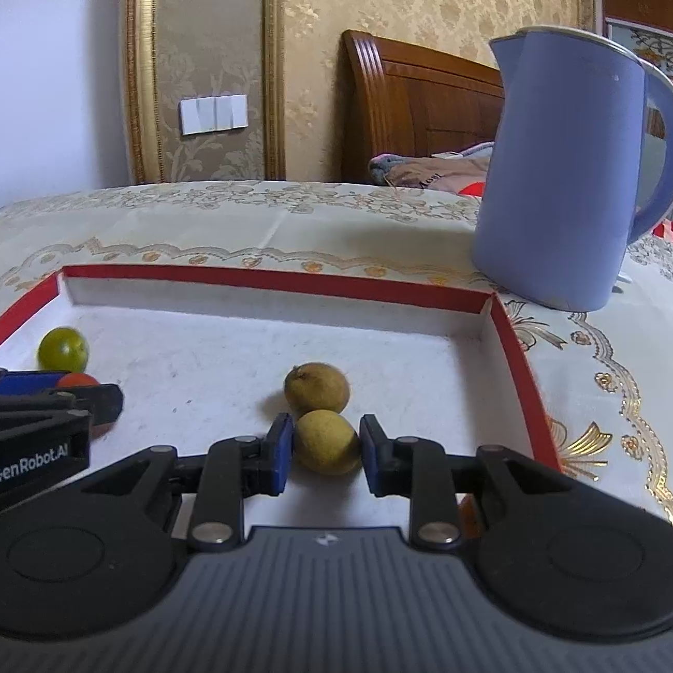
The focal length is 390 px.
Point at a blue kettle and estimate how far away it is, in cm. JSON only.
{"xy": [559, 220], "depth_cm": 25.6}
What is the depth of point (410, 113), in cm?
109.7
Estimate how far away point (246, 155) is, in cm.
94.4
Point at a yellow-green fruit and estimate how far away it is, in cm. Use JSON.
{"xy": [326, 442], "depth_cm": 13.2}
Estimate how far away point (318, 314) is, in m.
0.244
